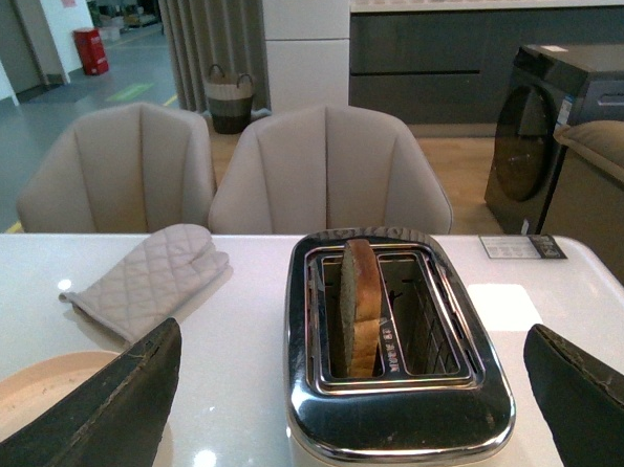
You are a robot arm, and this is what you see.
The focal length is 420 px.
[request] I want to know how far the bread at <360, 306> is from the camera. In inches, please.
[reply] 11.9 in.
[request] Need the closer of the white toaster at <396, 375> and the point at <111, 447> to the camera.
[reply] The point at <111, 447>.
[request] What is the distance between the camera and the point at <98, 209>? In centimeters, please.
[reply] 101.2 cm.
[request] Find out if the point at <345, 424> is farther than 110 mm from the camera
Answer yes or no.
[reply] Yes.
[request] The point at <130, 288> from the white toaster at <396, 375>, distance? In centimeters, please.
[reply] 46.7 cm.
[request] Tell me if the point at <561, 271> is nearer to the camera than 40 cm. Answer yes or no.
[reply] No.
